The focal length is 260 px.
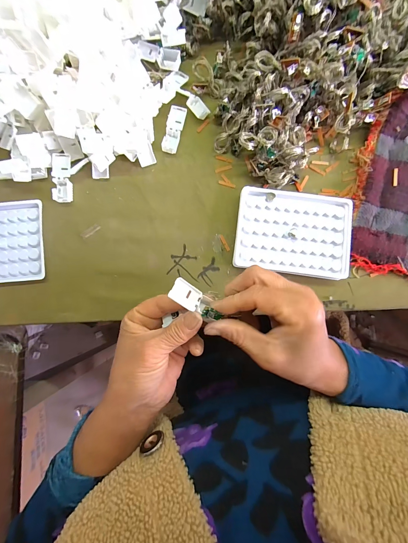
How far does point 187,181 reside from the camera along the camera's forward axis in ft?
1.04

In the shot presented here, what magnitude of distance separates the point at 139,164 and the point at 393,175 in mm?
304

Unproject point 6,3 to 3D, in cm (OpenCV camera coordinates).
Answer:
(-18.0, -24.5, 23.5)

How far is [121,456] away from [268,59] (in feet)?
1.44

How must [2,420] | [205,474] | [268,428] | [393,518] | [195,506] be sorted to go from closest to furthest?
[393,518], [195,506], [205,474], [268,428], [2,420]

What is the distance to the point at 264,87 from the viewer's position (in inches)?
11.12

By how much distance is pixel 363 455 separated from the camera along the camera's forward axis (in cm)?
19.5

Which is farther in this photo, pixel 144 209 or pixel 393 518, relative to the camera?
pixel 144 209

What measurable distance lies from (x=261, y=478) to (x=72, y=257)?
0.945ft

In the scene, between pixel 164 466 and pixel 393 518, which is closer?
pixel 393 518

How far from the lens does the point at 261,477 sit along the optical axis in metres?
0.21

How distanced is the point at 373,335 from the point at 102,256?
3.713ft

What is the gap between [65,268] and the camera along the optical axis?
300mm

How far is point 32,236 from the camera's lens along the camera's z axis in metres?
0.30

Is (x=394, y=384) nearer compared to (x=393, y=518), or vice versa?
(x=393, y=518)

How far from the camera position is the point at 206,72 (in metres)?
0.32

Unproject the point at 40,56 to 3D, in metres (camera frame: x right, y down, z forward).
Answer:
(-0.166, -0.220, 0.263)

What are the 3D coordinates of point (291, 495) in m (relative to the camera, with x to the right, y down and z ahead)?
(0.066, 0.169, 0.195)

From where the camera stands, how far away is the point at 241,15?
31.9 centimetres

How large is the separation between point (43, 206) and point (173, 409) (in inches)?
12.28

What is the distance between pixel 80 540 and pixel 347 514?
0.19 metres

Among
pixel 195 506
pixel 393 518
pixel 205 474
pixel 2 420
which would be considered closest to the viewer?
pixel 393 518

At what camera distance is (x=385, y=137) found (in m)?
0.31
